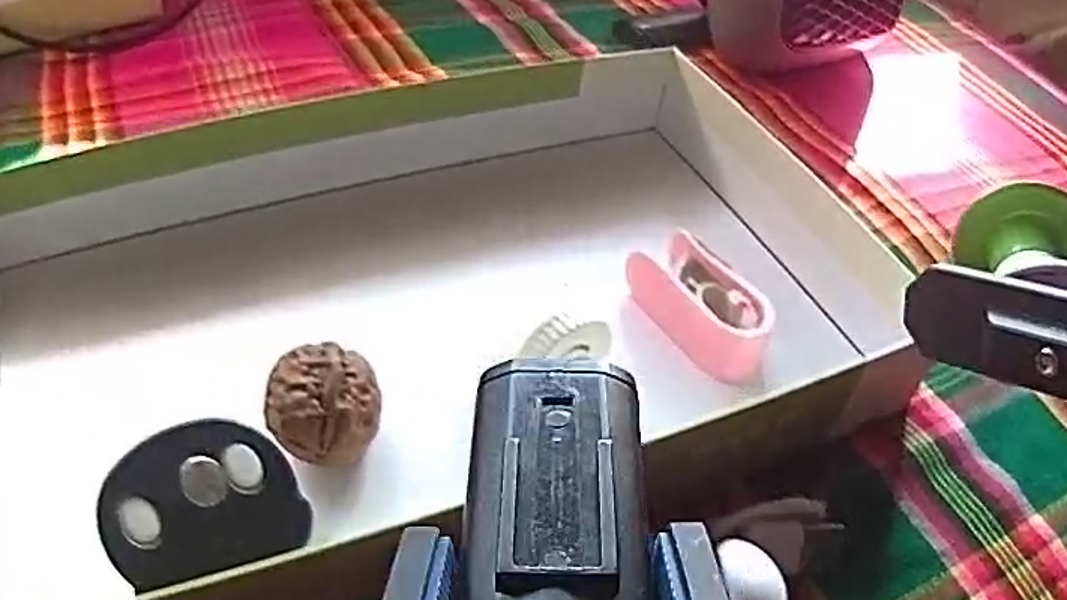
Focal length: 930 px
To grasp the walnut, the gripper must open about 27 millimeters.
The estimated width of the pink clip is 27 millimeters.
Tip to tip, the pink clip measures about 40 millimeters.
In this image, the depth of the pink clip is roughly 252 millimeters.
